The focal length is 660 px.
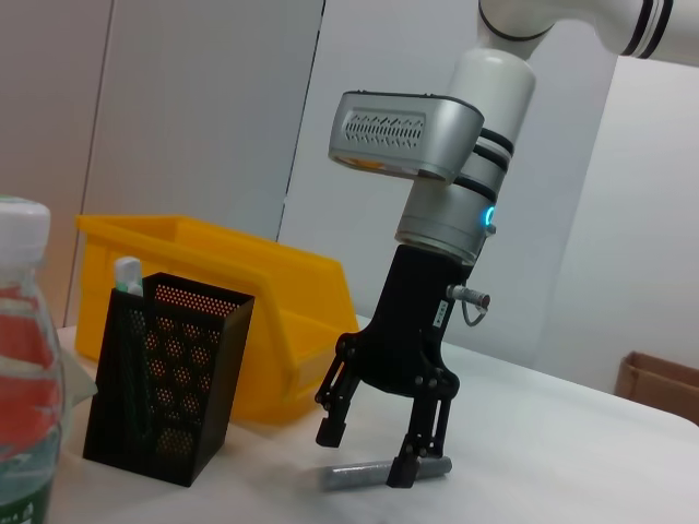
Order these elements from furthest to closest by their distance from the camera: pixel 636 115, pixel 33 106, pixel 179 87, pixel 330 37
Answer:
pixel 636 115, pixel 330 37, pixel 179 87, pixel 33 106

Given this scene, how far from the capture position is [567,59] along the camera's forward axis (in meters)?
0.873

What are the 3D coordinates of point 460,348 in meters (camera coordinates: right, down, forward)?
(0.159, 0.113, 0.895)

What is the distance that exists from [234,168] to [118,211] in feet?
0.709

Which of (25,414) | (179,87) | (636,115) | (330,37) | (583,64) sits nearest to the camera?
(25,414)

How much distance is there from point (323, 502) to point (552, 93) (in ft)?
2.153

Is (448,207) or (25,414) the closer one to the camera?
(25,414)

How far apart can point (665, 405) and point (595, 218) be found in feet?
2.754

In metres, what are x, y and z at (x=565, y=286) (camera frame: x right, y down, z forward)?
(1.016, 0.098, 3.050)

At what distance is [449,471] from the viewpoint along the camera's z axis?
0.515 m

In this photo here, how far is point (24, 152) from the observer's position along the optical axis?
1.819 ft

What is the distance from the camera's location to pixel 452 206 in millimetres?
409

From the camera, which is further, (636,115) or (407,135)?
(636,115)

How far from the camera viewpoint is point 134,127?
667 millimetres

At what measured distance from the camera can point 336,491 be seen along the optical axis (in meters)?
0.450

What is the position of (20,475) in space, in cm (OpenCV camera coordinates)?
(-10.7, 7.0, 22.4)

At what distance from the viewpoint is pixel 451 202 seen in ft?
1.344

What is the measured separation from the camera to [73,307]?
2.155 feet

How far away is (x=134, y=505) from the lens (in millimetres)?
384

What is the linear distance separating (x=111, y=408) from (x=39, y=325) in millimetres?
186

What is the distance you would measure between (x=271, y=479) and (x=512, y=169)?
1.985ft

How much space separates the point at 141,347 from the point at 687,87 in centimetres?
294.4
